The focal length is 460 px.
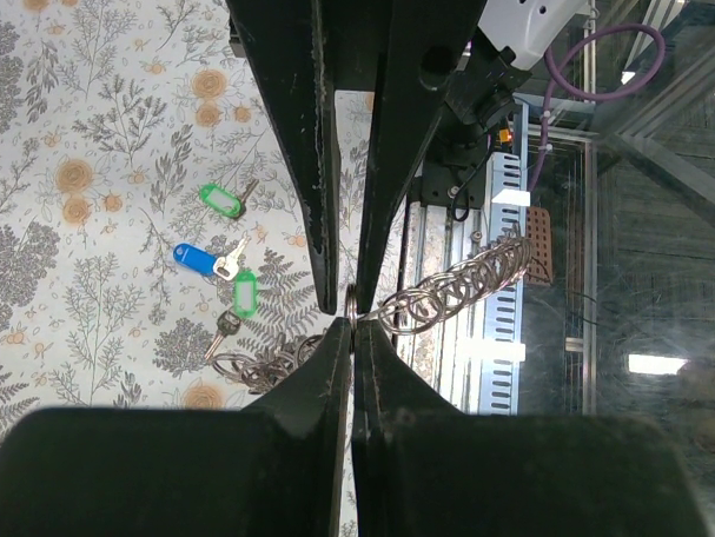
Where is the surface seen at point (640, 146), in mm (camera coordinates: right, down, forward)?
(628, -271, 1001)

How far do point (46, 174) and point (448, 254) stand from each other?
0.449 metres

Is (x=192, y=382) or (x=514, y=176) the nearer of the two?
(x=192, y=382)

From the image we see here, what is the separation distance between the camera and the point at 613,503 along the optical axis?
0.096 feet

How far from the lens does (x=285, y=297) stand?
0.480m

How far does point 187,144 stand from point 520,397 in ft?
1.481

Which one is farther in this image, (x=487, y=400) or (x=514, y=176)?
(x=514, y=176)

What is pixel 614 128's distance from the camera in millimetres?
1082

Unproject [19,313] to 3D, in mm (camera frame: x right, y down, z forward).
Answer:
(-346, 46, 466)

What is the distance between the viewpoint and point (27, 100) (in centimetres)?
52.0

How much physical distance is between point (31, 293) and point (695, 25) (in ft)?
3.841

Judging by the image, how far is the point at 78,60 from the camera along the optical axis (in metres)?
0.534

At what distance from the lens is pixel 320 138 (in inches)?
4.48

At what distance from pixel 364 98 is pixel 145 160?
0.258m

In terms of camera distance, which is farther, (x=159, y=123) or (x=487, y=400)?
(x=159, y=123)

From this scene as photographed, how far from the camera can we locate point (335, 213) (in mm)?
128

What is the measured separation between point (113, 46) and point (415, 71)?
577 millimetres

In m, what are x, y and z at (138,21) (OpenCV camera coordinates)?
(-0.264, -0.298, 0.549)

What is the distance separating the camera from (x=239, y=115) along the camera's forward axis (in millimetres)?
525

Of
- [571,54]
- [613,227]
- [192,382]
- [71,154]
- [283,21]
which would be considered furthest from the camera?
[613,227]

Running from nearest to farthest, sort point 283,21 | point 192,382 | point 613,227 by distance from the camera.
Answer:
point 283,21 → point 192,382 → point 613,227

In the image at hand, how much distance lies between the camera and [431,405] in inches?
3.07

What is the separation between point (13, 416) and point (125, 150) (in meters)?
0.294
